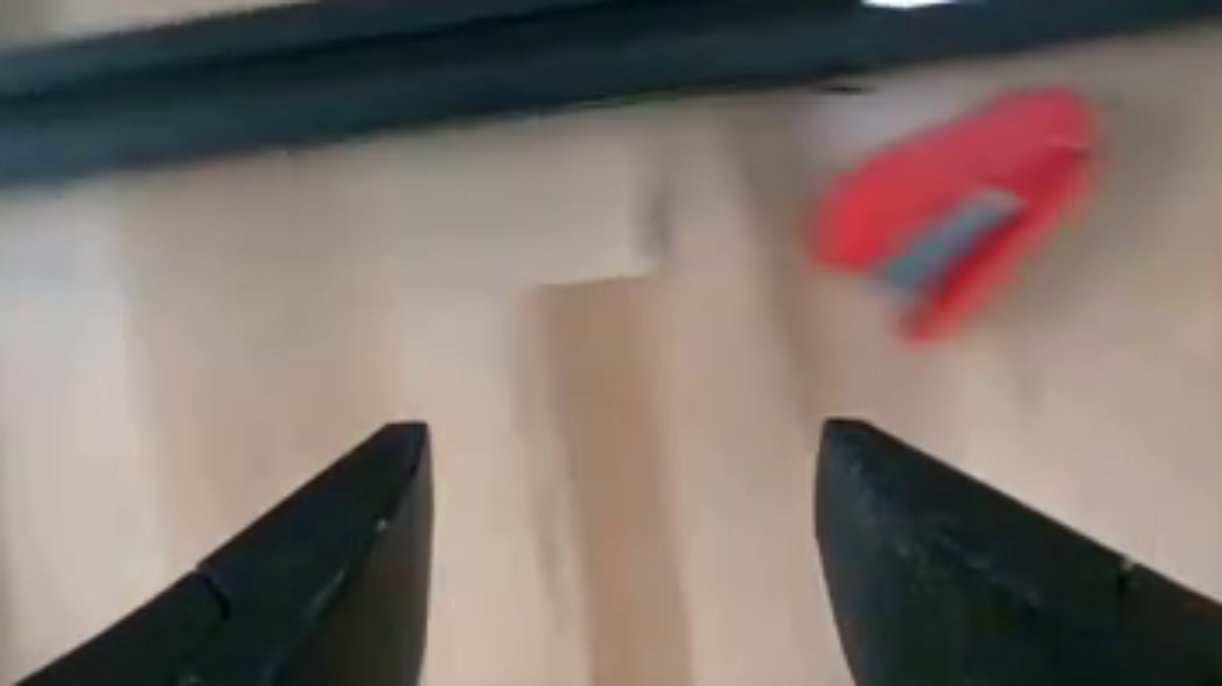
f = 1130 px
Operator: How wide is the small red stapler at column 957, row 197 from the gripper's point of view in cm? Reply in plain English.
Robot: The real-world width of the small red stapler at column 957, row 197 is close to 2.3 centimeters.
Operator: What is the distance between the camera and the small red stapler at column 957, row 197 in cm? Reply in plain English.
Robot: Relative to the camera, the small red stapler at column 957, row 197 sits at a depth of 15.8 centimeters.
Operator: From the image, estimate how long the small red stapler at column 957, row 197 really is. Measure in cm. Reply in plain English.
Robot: The estimated length of the small red stapler at column 957, row 197 is 3.6 centimeters.
